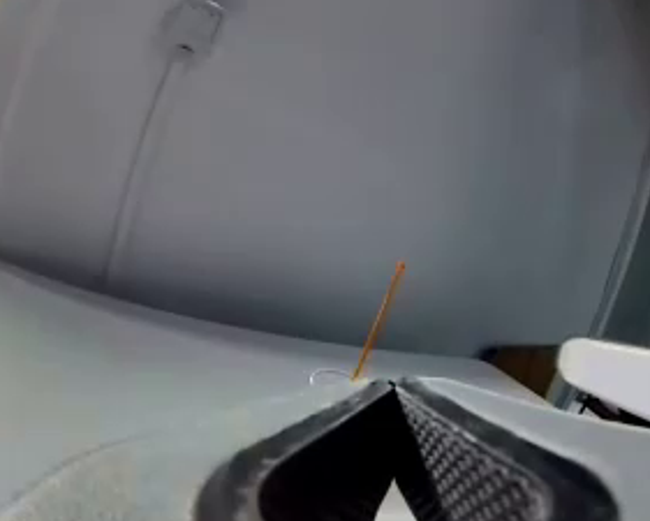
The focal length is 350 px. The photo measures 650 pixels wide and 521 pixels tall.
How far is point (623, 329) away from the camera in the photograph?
2041mm

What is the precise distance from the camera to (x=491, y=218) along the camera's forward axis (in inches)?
36.51

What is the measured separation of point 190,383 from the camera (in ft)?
1.551

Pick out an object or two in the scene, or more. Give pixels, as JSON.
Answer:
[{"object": "stick", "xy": [380, 316]}]

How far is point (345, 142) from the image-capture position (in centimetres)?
71.3

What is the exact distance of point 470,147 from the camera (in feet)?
2.696

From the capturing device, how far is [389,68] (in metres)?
0.687

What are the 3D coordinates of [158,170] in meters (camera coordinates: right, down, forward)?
(-0.309, -0.158, 0.617)

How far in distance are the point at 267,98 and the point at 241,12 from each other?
0.562ft

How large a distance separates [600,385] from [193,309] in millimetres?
710

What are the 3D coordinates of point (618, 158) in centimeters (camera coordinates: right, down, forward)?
(124.9, -41.8, 112.6)

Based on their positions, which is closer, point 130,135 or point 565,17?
point 130,135

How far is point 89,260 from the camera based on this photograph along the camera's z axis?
62.2 cm

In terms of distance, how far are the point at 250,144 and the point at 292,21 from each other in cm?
25.6

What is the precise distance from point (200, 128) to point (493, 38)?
0.764m

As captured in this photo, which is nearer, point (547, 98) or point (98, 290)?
point (98, 290)

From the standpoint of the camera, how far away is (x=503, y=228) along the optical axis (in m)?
0.956

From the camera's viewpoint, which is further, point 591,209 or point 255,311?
point 591,209
